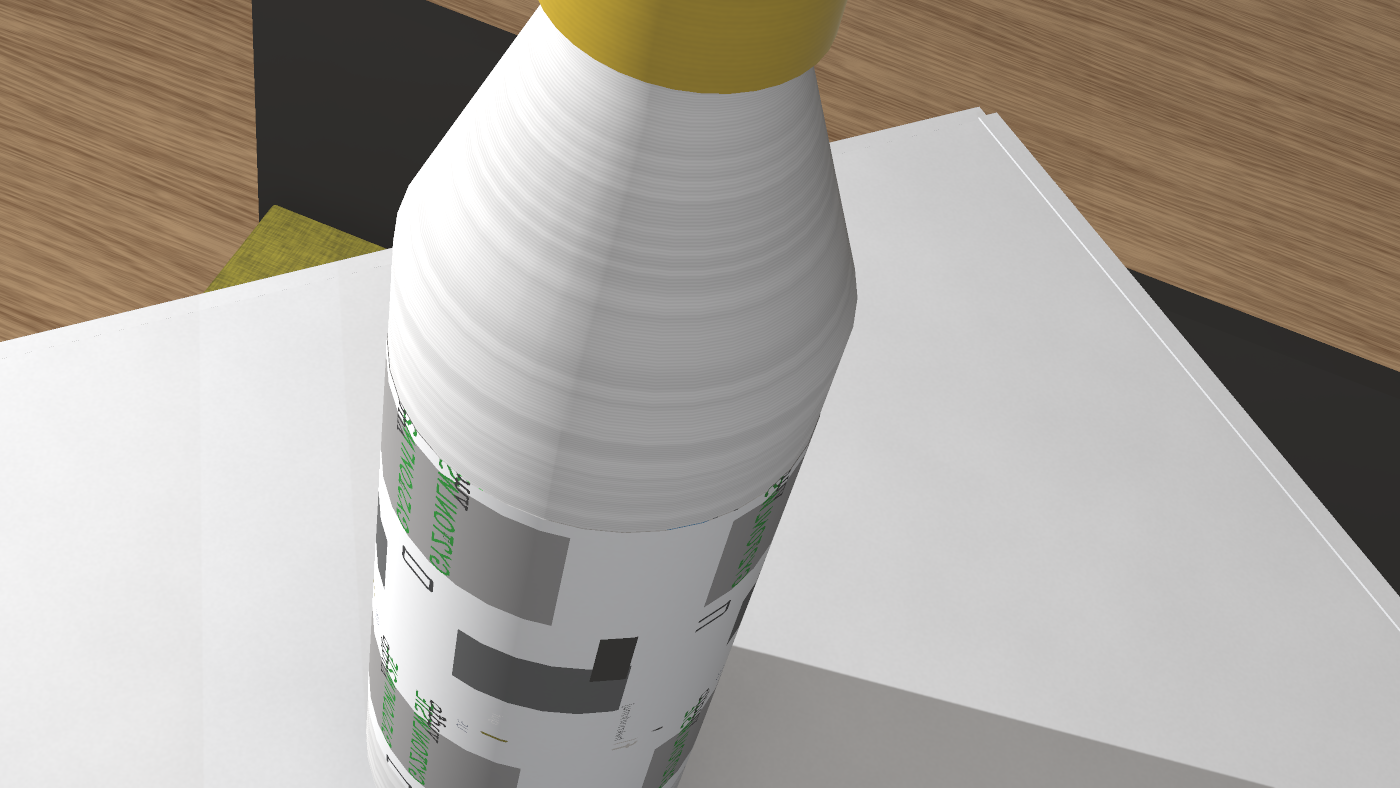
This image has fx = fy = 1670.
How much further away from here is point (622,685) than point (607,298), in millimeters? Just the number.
49
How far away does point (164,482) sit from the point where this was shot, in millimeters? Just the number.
296
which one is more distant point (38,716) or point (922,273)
point (922,273)
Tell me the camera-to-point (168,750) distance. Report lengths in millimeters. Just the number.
265
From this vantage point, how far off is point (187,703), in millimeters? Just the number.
271
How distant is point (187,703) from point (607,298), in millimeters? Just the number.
142
